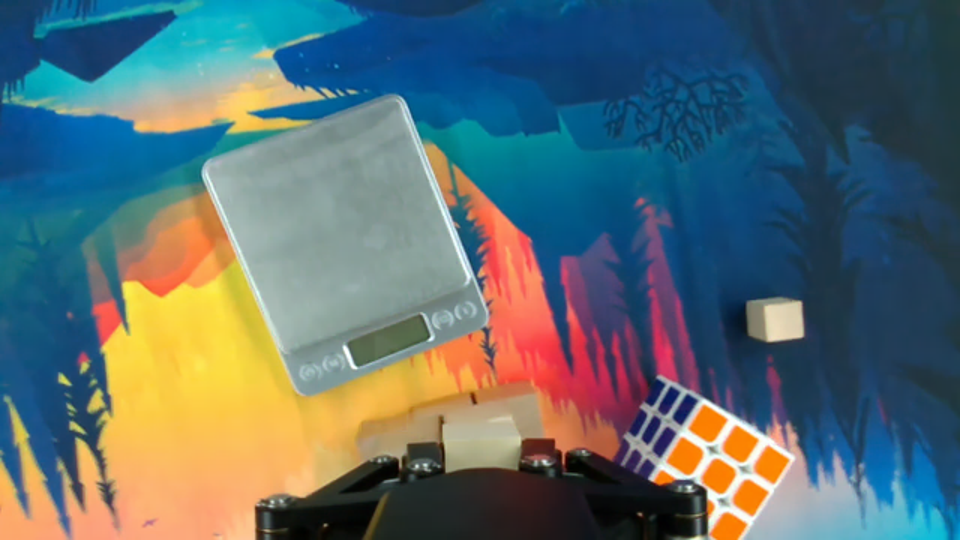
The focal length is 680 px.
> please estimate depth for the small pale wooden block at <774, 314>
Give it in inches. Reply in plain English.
14.0 inches, roughly.
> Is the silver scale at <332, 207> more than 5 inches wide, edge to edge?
No
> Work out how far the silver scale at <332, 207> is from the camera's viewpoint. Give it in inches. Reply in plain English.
About 13.3 inches from the camera.
